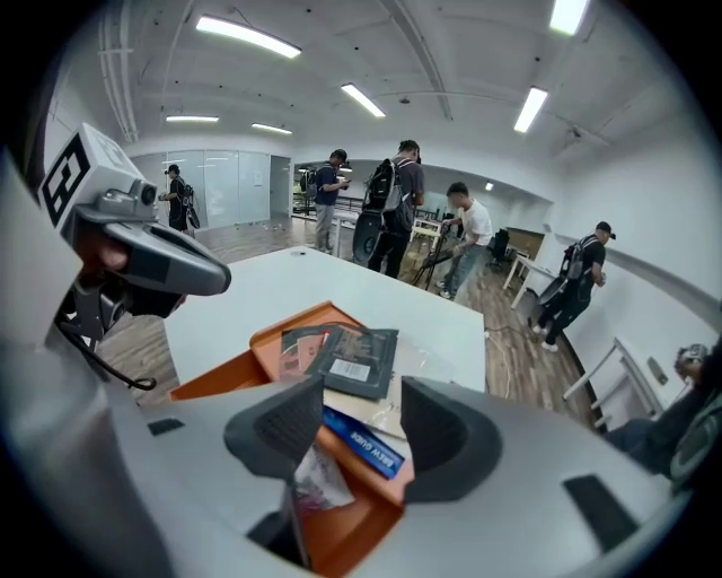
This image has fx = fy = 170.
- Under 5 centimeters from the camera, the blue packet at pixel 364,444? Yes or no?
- no
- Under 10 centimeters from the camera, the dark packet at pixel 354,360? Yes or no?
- no
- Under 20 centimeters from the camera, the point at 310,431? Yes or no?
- yes
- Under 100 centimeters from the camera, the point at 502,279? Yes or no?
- no
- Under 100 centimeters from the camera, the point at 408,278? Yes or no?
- no
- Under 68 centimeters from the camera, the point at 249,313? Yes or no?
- yes
